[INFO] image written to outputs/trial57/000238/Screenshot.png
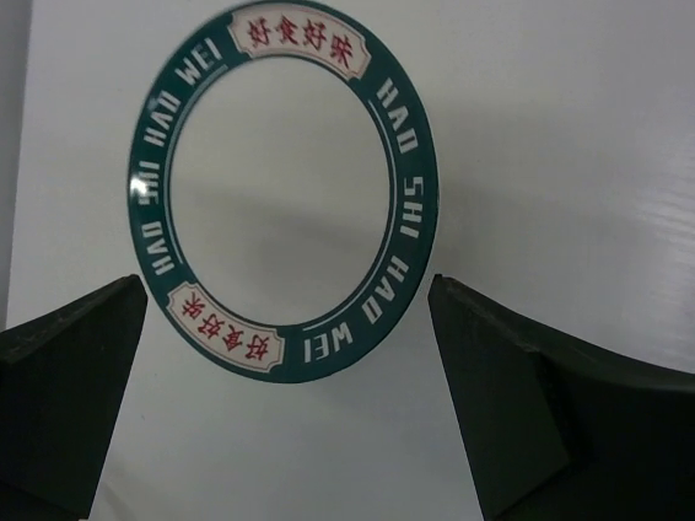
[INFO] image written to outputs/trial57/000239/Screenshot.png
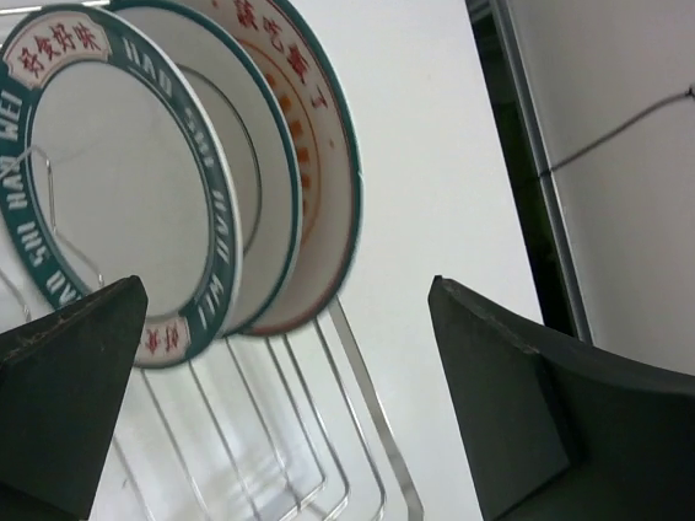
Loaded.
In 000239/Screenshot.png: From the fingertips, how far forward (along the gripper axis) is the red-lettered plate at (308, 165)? 0.073 metres or so.
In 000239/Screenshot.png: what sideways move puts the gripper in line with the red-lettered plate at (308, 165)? Something like 0.008 metres to the right.
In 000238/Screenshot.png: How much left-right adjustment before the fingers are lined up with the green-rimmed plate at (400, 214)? Best guess: 0.047 metres to the right.
